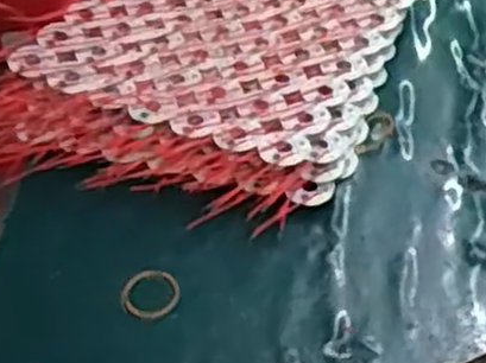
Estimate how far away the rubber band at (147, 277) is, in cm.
50.9
